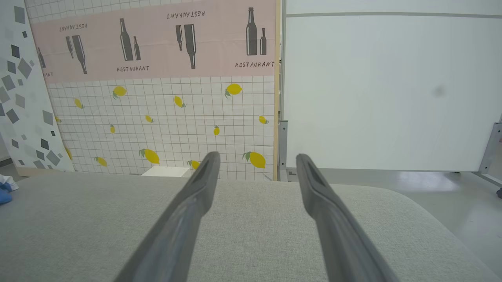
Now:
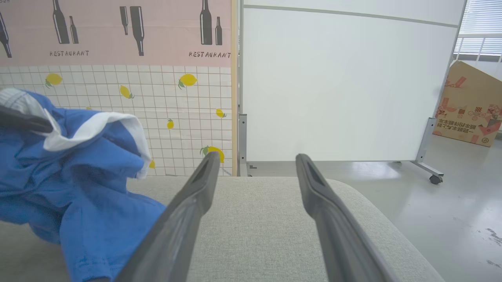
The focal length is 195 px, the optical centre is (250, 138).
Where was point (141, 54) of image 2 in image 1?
[193, 67]
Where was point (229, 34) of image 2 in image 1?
[273, 44]
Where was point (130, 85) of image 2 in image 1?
[182, 95]
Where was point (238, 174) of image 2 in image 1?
[278, 180]
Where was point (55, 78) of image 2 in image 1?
[121, 90]
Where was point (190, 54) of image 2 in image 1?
[236, 65]
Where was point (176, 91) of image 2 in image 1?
[223, 100]
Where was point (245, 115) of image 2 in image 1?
[286, 121]
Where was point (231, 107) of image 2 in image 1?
[274, 114]
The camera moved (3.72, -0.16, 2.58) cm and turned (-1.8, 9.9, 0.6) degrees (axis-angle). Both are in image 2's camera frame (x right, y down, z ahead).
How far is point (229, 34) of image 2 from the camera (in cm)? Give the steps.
Match in image 1: (273, 44)
Lens distortion: small
With the camera's turn undone = (273, 44) rotated by (1.8, -9.9, -0.6) degrees = (238, 37)
Disparity in x = 238 - 229 = 9 px, too small to triangulate
Estimated depth: about 79.4 cm
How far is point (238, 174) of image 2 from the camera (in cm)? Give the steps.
Match in image 1: (278, 180)
Lens distortion: small
With the camera's turn undone = (278, 180) rotated by (1.8, -9.9, -0.6) degrees = (244, 173)
Disparity in x = 244 - 238 = 6 px, too small to triangulate
Estimated depth: about 104.3 cm
